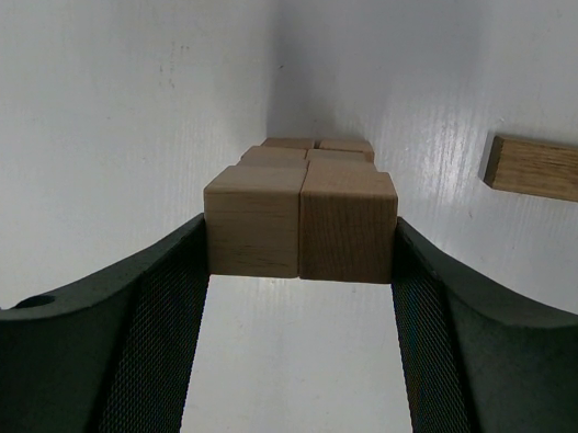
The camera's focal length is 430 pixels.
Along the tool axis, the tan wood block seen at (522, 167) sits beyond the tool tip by 7.7 cm.
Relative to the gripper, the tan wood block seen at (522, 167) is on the right.
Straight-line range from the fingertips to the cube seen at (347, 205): 2.5 cm.
